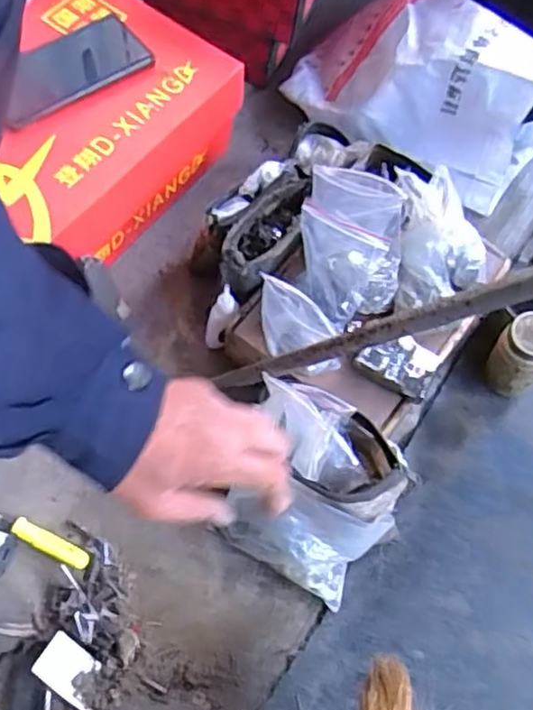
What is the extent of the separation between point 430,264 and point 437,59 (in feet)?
0.699

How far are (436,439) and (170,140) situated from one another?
1.241 feet

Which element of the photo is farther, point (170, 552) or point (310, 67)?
point (310, 67)

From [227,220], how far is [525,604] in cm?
42.4

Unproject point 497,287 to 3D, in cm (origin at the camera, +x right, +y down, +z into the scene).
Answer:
(12.6, -3.6, 37.2)

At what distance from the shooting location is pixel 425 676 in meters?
0.543

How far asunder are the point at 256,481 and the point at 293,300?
0.532 feet

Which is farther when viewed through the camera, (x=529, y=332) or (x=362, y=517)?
(x=529, y=332)

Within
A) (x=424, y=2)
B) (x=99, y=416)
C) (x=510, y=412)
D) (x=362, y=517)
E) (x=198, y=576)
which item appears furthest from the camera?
(x=424, y=2)

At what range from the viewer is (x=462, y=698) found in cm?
53.7

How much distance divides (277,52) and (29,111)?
0.294 m

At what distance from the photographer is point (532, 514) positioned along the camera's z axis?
60.7cm

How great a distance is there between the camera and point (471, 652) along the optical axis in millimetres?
554

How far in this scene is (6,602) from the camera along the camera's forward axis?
1.693 ft

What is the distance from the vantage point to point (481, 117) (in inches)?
26.84

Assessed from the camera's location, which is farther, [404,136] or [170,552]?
[404,136]

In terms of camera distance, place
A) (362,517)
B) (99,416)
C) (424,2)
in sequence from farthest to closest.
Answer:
(424,2)
(362,517)
(99,416)

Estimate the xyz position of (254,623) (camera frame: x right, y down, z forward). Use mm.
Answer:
(-10, 232, 559)

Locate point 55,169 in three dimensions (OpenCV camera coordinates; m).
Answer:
(-0.184, -0.161, 0.588)

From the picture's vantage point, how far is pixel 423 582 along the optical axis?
1.889ft

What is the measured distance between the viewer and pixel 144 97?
2.082 ft

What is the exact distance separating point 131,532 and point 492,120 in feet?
1.721

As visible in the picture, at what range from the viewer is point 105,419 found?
1.288ft
